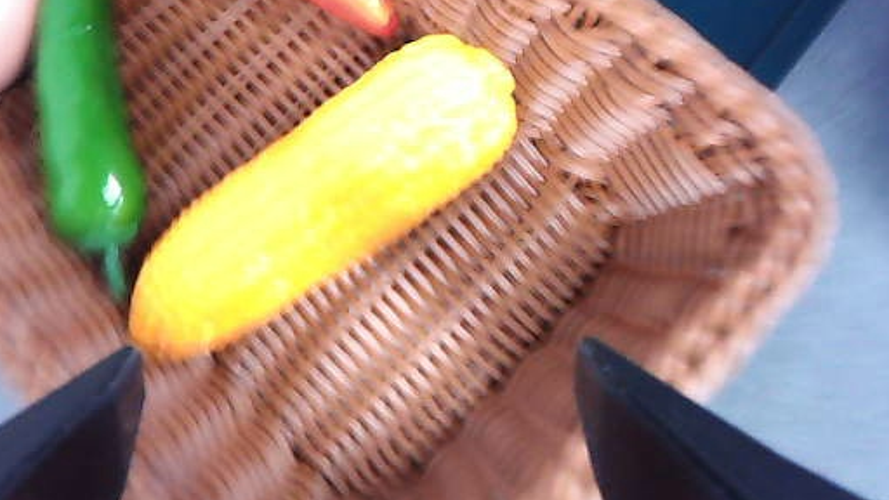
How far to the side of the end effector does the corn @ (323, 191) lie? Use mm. left 12
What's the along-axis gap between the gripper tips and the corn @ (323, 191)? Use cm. 10.6
